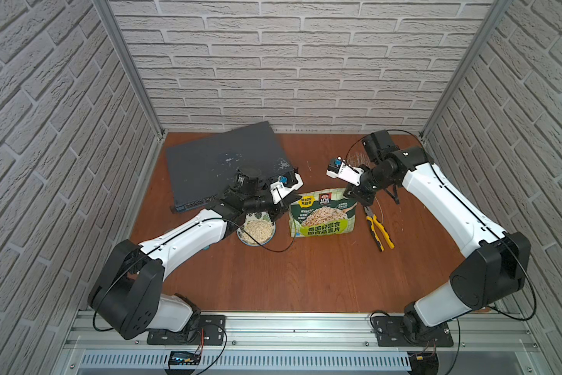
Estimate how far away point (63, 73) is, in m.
0.709
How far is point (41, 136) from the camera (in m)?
0.642
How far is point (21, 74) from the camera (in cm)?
58.5
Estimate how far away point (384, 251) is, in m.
0.892
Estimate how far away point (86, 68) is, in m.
0.797
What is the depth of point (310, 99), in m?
1.139
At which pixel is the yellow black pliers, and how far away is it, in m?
(372, 219), 0.954 m
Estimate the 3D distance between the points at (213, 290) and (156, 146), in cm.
70.3
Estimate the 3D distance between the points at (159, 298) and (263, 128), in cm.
85.8
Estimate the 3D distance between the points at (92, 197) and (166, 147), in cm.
41.1
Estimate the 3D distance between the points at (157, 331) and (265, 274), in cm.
32.2
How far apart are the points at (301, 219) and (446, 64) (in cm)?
77.3
